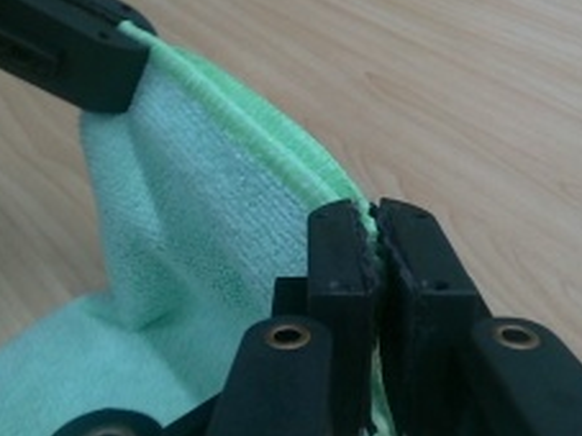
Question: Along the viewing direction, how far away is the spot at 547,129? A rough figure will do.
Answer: Roughly 11 inches.

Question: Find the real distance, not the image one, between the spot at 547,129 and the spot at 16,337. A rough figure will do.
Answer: Around 10 inches, point to point.

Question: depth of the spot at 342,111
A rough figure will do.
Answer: About 12 inches from the camera.

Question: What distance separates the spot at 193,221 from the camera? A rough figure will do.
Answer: Close to 5 inches.

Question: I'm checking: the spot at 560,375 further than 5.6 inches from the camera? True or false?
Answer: false

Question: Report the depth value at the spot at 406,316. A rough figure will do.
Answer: Depth: 3 inches.

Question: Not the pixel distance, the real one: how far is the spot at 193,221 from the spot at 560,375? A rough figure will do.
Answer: Approximately 3 inches.

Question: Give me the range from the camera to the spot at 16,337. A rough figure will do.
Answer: The spot at 16,337 sits about 8 inches away.

